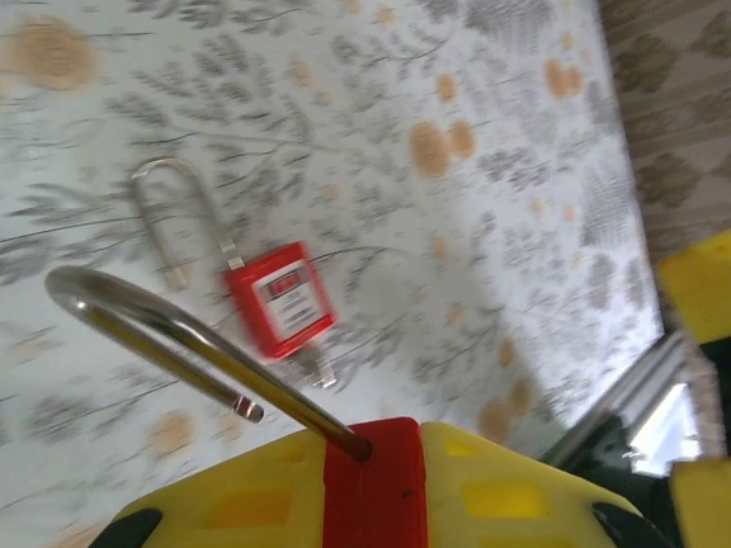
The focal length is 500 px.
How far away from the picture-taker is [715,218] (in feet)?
1.85

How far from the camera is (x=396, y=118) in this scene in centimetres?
32.0

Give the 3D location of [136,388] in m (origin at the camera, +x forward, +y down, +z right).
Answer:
(0.204, 0.047, -0.095)

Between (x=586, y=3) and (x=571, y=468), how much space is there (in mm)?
482

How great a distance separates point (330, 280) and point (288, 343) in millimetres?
56

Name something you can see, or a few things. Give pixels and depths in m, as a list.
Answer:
- red padlock (377,504): 0.070 m

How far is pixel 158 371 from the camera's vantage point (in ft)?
0.69

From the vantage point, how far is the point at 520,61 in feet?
1.41

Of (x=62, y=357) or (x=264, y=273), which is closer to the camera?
(x=62, y=357)

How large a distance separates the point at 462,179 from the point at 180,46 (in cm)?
20.8

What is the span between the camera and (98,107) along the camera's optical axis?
7.99 inches

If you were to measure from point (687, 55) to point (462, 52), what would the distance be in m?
0.34

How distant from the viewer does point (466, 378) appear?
1.124ft

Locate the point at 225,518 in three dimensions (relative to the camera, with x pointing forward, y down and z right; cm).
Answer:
(7.1, 3.5, -2.0)

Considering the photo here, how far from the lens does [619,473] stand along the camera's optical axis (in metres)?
0.39

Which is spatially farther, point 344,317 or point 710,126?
point 710,126

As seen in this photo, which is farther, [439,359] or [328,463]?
[439,359]

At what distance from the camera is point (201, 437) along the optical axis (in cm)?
22.0
